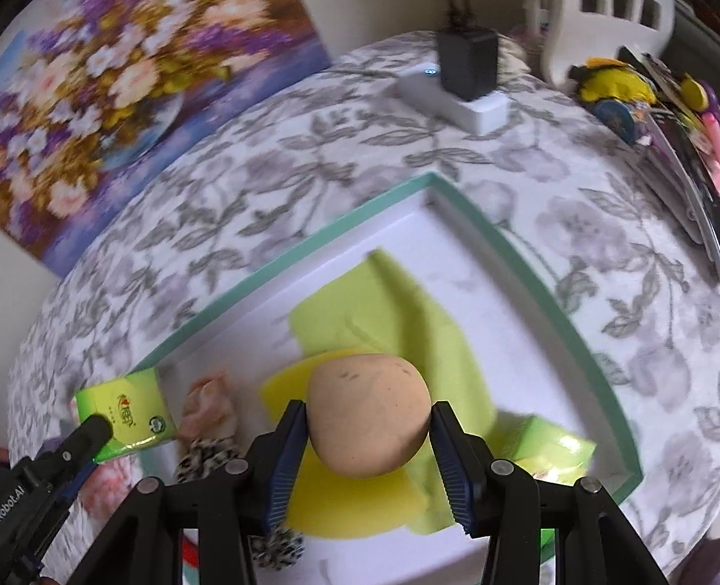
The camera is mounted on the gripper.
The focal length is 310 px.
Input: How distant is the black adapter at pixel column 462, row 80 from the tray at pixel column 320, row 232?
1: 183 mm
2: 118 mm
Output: 1: 183 mm
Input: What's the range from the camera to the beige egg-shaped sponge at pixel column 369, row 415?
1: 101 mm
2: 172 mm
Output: 1: 101 mm
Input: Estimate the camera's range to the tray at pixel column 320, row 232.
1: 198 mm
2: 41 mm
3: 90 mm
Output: 1: 198 mm
